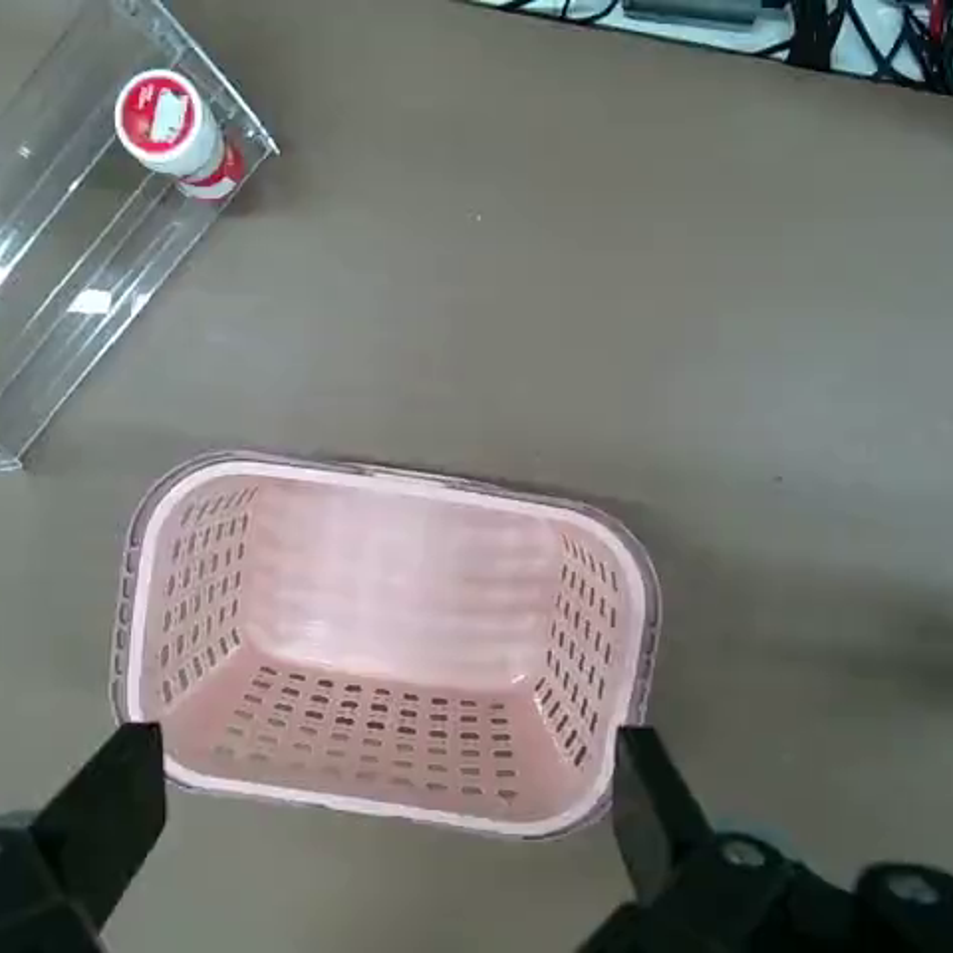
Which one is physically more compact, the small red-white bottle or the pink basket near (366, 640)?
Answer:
The small red-white bottle.
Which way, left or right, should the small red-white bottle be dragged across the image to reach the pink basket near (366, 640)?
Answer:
Right.
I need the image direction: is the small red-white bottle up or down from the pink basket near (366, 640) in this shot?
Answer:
Up.
